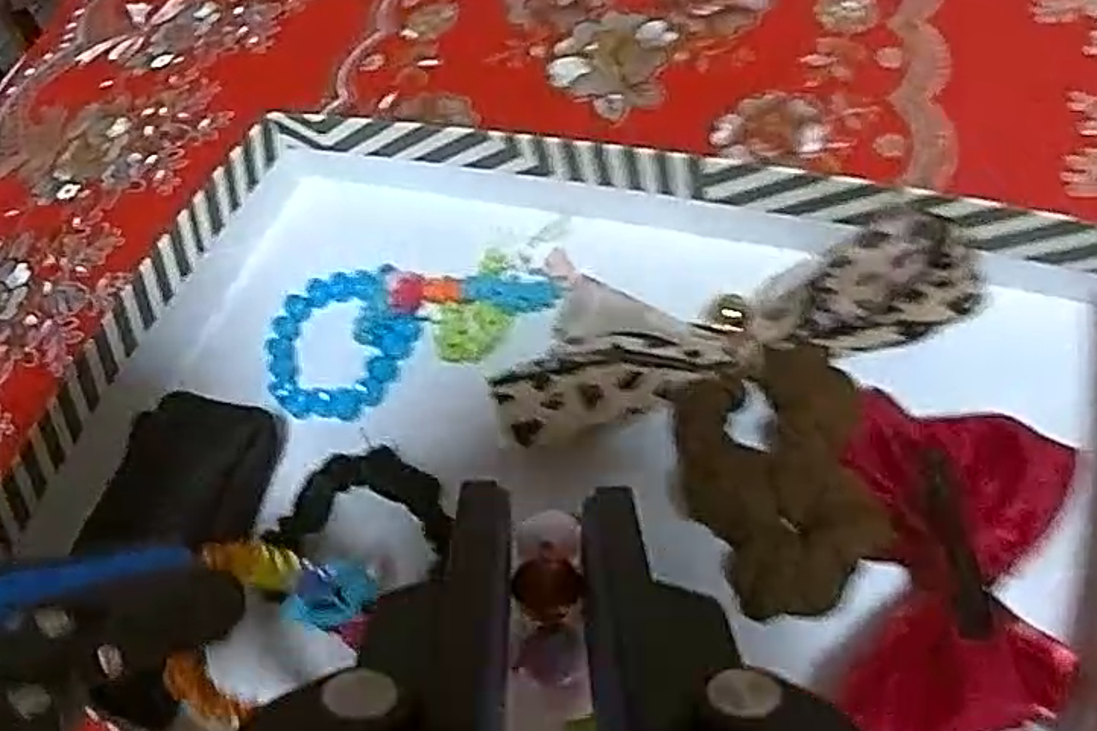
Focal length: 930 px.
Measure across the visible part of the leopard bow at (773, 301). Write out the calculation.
True size: about 13.8 cm
Edges: (492, 382), (968, 246)
Apparent size = sqrt((968 - 492)^2 + (382 - 246)^2) = 495 px
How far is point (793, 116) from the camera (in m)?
0.345
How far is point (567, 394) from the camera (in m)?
0.262
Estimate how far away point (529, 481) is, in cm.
27.1
